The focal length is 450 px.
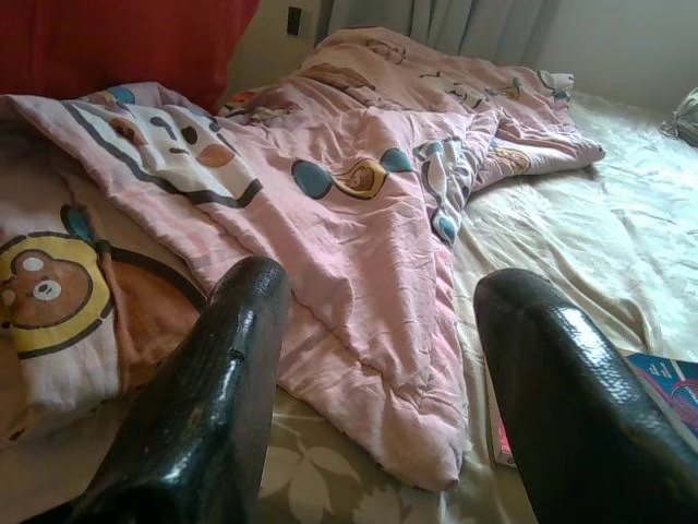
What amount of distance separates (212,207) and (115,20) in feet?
0.910

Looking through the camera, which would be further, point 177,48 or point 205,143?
point 177,48

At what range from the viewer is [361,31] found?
121.2 cm

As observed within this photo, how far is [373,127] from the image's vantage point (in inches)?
22.79

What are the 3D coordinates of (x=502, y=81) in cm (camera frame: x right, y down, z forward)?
(43.1, -49.8, 118.8)

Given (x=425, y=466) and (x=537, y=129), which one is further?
(x=537, y=129)

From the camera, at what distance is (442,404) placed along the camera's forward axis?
0.325 meters

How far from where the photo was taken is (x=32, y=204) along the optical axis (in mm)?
288

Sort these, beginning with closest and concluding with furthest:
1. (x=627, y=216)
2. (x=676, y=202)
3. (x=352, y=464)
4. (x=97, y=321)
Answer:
(x=97, y=321)
(x=352, y=464)
(x=627, y=216)
(x=676, y=202)

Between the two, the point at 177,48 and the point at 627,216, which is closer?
the point at 177,48

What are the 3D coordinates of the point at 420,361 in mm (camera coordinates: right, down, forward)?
(58, 77, 339)

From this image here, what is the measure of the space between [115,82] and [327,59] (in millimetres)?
638

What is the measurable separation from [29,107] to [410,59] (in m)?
1.063

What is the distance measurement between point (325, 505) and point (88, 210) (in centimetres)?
26.5

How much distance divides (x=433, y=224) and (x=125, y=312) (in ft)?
1.163

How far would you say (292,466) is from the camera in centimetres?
31.5

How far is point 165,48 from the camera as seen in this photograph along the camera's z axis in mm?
560

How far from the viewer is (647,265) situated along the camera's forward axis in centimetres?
62.4

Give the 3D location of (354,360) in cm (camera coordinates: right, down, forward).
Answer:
(0.7, 7.6, 34.3)

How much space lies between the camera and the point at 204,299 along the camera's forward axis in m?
0.313

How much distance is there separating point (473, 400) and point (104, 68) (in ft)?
1.709

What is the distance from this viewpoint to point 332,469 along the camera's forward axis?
314mm

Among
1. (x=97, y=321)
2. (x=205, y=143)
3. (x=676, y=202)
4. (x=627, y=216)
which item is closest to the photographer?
(x=97, y=321)
